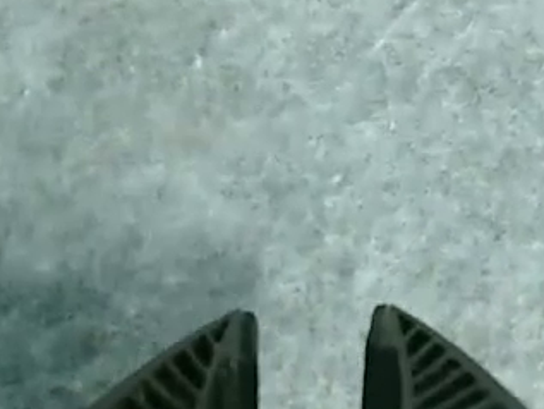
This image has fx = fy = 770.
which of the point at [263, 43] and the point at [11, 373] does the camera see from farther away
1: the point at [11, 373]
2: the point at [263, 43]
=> 2
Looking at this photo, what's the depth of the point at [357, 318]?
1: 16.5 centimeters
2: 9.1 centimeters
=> 1
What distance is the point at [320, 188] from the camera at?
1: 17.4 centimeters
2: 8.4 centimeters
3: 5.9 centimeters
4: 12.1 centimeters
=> 1
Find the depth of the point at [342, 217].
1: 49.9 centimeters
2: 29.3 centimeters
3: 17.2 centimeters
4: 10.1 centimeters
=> 3
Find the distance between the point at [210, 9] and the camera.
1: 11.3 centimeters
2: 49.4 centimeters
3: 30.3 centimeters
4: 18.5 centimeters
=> 4
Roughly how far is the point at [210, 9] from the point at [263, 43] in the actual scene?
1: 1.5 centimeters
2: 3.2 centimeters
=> 1
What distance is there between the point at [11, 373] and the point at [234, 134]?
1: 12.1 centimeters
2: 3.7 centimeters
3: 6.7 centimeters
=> 3
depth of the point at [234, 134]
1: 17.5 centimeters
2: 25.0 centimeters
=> 1
